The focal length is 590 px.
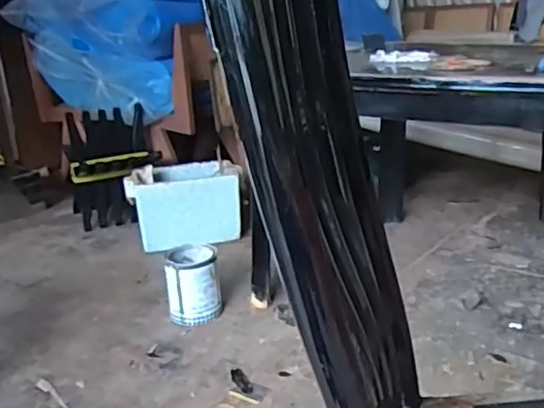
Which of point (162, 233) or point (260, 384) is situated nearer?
point (260, 384)

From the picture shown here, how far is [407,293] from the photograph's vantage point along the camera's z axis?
1.862 m

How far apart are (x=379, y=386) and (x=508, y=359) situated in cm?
99.4

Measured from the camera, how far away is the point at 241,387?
4.859 feet

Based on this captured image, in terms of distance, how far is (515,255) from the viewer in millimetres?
2051

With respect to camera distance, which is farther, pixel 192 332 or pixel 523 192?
pixel 523 192

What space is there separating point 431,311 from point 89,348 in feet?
3.286

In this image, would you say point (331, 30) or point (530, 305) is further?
point (530, 305)

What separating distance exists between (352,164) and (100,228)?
2056 mm

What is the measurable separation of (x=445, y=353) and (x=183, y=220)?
3.716ft

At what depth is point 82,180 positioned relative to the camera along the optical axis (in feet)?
8.267

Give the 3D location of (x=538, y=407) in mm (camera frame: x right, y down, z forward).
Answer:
(346, 265, 750)

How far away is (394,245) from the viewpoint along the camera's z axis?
219.2 cm

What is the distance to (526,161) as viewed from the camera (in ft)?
8.810

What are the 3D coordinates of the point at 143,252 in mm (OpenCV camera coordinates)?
(-487, 186, 2280)

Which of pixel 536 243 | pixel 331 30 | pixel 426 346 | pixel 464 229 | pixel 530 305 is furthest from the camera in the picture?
pixel 464 229

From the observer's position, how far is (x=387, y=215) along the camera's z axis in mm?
2373

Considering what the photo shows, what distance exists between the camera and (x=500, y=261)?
6.598 feet

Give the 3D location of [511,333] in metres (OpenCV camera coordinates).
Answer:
(0.662, 0.359, 1.598)

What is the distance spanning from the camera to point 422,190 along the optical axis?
8.798 ft

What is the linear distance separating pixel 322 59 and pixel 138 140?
210.6 cm

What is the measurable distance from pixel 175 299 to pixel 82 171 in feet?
3.174

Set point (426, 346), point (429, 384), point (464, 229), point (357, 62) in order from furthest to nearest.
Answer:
point (464, 229)
point (357, 62)
point (426, 346)
point (429, 384)
